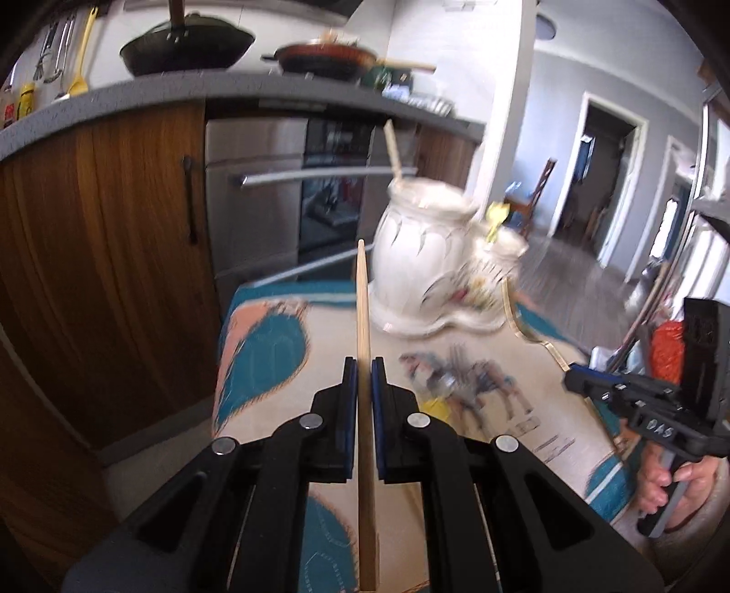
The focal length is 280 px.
Q1. What is the Euclidean distance between the point at column 368, row 465 and the point at column 556, row 258 (inches)? Tell me briefly.
A1. Just about 116.7 inches.

Q2. Give me the depth of the ceramic holder at column 411, row 256. In inches, please. Tell me briefly.
A2. 9.2 inches from the camera.

Q3. Next, the distance between the single wooden chopstick at column 363, row 319 and the ceramic holder at column 411, row 256. In inches, please. Tell me briefly.
A3. Close to 4.3 inches.

Q4. So how far away from us is the single wooden chopstick at column 363, row 319 in this picture (inches)? Tell me briefly.
A4. Around 5.7 inches.

Q5. Camera distance of the cloth-covered table at column 283, row 347 (inches)? Answer in a sentence.
A5. I'd estimate 10.2 inches.

Q6. Of the point at column 218, row 269 and the point at column 471, row 451, which one is farther from the camera? Answer in a sentence.
A6. The point at column 218, row 269 sits farther back.

